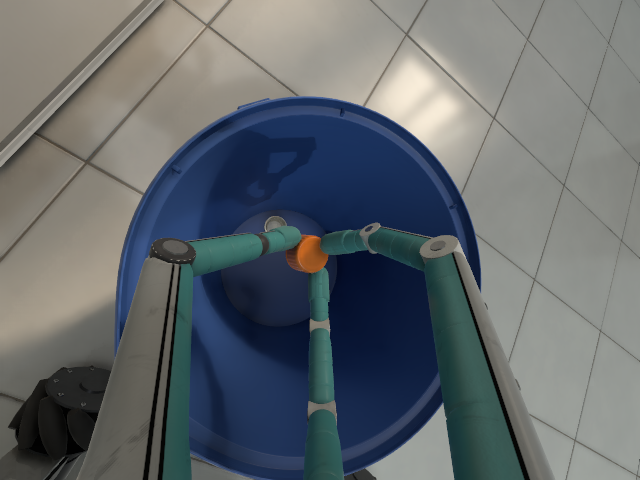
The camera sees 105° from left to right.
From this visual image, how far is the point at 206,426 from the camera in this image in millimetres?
159

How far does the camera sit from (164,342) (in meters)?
0.06

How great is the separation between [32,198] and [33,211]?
18mm

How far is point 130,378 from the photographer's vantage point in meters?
0.05

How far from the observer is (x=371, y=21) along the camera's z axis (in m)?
0.53

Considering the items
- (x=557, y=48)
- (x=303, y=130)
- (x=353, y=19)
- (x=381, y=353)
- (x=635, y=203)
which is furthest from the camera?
(x=635, y=203)

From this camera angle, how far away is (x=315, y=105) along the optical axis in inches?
7.72

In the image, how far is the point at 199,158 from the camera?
0.557 feet

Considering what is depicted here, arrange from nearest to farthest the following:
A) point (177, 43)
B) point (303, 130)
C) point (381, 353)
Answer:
point (303, 130), point (381, 353), point (177, 43)

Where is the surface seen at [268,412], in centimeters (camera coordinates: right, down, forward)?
(-4.4, 14.7, 20.9)

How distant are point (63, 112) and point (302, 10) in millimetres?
448

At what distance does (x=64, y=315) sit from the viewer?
1.097 ft

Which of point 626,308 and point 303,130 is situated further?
point 626,308

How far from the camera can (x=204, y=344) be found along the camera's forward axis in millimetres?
229

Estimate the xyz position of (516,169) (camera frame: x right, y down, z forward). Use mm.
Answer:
(515, -185, 641)

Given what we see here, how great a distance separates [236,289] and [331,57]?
48.7 centimetres

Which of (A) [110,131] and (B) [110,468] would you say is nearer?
(B) [110,468]

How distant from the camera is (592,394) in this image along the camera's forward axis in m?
0.67

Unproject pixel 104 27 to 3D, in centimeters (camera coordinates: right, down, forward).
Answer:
(-24.4, -24.1, 27.7)

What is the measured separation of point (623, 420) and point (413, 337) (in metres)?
0.98

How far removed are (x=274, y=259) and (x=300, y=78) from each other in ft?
1.15

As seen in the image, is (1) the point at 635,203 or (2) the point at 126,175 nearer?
(2) the point at 126,175

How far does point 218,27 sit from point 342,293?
51.2 cm
